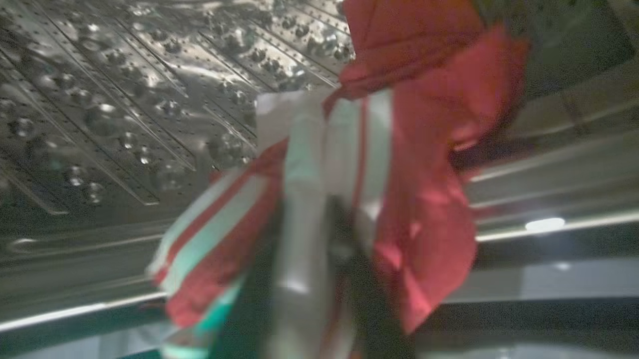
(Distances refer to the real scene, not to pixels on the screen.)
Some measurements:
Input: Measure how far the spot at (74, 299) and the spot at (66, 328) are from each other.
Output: 0.6 in
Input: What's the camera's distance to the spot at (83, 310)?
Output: 5.0 in
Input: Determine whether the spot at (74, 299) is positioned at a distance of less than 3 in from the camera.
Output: no
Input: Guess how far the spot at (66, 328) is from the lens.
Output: 4.9 in
